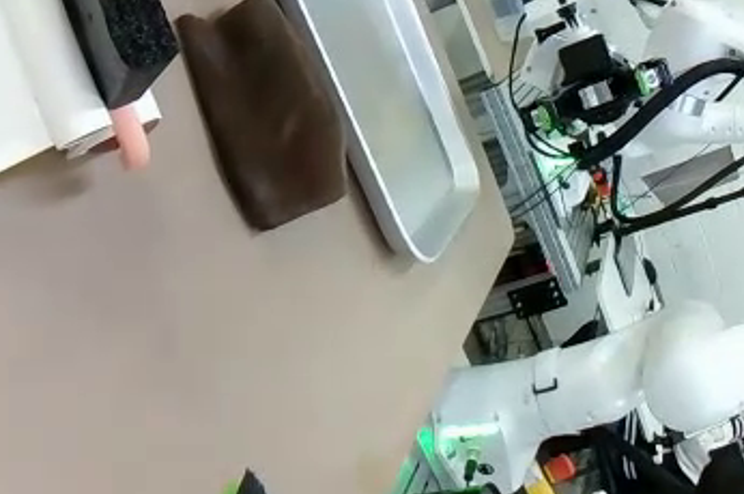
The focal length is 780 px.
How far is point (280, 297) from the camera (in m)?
0.547
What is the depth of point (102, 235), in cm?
40.5
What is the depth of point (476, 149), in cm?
102.4
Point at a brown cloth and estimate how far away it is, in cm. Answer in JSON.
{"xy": [272, 114], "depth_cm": 55.7}
